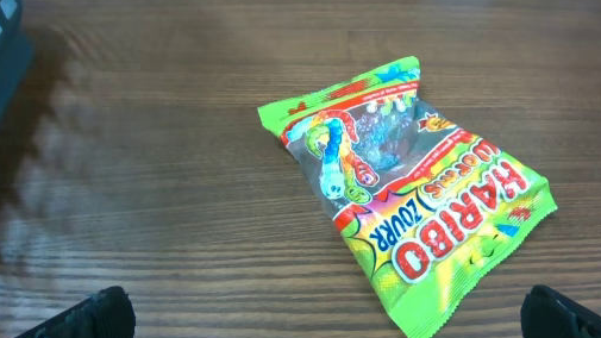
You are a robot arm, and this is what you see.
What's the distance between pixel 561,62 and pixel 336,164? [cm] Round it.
28 cm
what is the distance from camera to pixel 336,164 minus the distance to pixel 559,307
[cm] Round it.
17 cm
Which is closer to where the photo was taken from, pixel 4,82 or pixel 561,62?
pixel 4,82
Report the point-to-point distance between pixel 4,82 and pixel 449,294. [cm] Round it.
34 cm
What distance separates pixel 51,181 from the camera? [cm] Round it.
27 cm
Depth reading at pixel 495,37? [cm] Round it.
38 cm
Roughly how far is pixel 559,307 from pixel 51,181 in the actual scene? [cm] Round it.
29 cm
